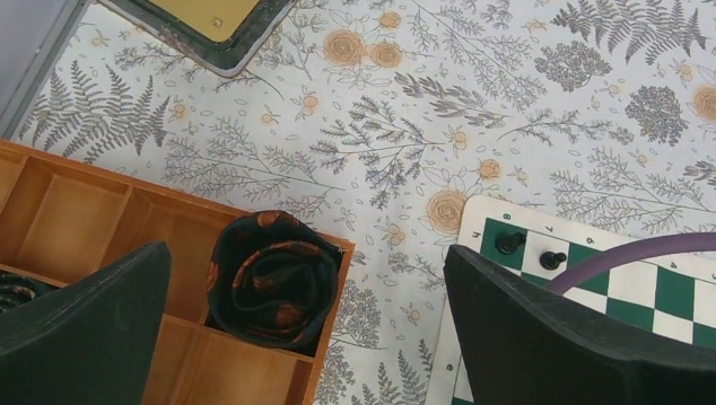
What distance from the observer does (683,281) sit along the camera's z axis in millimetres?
433

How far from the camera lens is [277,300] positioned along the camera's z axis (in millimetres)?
337

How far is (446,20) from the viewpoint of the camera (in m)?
0.48

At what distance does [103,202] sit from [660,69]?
0.53 meters

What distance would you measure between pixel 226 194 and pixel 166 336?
0.402 ft

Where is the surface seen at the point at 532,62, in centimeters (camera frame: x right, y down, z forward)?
(16.7, -13.5, 47.9)

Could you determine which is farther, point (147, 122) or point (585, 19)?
point (585, 19)

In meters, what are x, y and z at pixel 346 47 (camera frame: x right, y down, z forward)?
(-0.012, -0.146, 0.457)

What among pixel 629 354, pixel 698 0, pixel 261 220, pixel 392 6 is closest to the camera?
pixel 629 354

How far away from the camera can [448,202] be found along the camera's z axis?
427 mm

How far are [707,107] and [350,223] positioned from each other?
1.200ft

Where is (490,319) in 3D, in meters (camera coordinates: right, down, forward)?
(0.030, 0.027, 0.115)

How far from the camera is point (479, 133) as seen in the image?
0.45 meters

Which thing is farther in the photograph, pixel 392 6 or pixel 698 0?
pixel 698 0

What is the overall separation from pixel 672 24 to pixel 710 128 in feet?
0.38

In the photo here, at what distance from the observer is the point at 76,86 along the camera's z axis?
0.41 meters

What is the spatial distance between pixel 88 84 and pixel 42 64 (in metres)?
0.09

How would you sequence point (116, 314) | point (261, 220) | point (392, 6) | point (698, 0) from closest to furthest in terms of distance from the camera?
1. point (116, 314)
2. point (261, 220)
3. point (392, 6)
4. point (698, 0)

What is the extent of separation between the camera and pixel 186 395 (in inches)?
13.70

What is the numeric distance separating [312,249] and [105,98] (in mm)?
243

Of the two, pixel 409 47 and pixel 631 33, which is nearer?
pixel 409 47

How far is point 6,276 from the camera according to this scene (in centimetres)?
31.9

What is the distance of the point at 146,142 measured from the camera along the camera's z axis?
40.7cm
